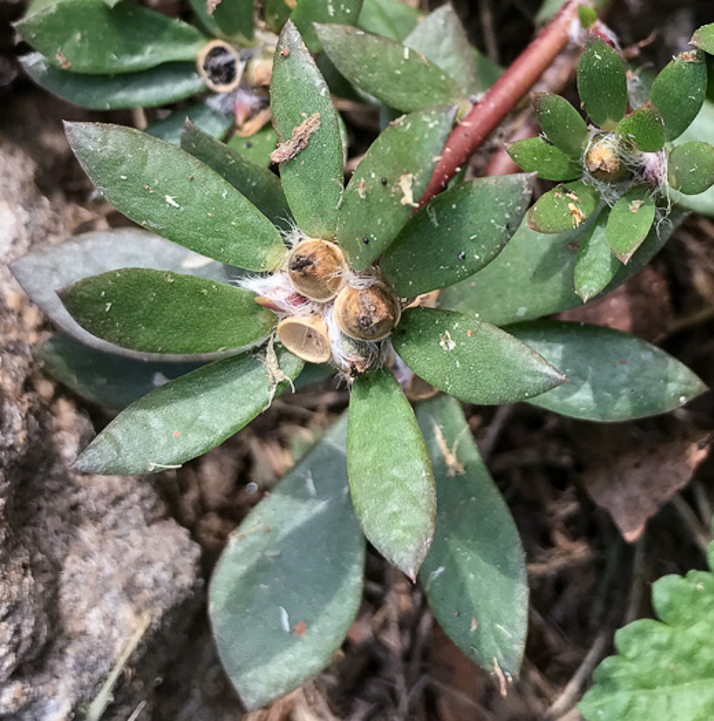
Estimate depth: the fleshy leaf at [289, 581].
84 mm
Determine the physical width of the fleshy leaf at [289, 581].
11 mm
